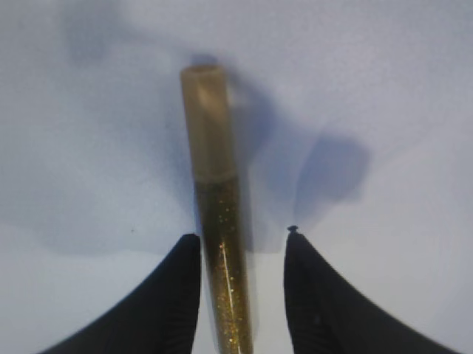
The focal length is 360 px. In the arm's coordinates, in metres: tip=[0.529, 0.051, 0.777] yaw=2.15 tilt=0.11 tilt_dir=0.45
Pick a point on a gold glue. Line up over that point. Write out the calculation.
Gold glue: pixel (216, 222)
Going straight down, the gripper lands at: (243, 260)
Offset right in the image ≈ -0.008 m
Offset up in the image ≈ 0.016 m
Image right, in the arm's axes = (cos(yaw), sin(yaw)) = (cos(2.15), sin(2.15)) = (-0.547, 0.837)
Image up, in the arm's axes = (-sin(yaw), cos(yaw)) = (-0.837, -0.547)
Move = offset right * image right + offset up * image up = -0.008 * (-0.547, 0.837) + 0.016 * (-0.837, -0.547) = (-0.009, -0.015) m
Target = tip + move = (0.529, 0.051) + (-0.009, -0.015) = (0.520, 0.036) m
Distance to move = sqrt((-0.009)^2 + (-0.015)^2) = 0.017 m
Lined up before the move (within 0.02 m)? 0.017 < 0.02, so yes
